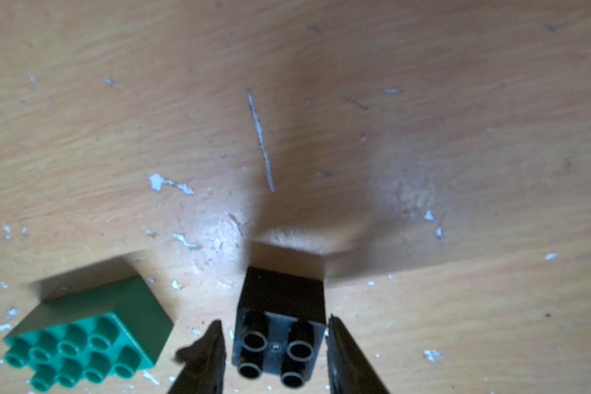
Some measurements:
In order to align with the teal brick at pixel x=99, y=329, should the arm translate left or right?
left
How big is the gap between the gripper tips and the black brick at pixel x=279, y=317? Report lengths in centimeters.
1.1 cm
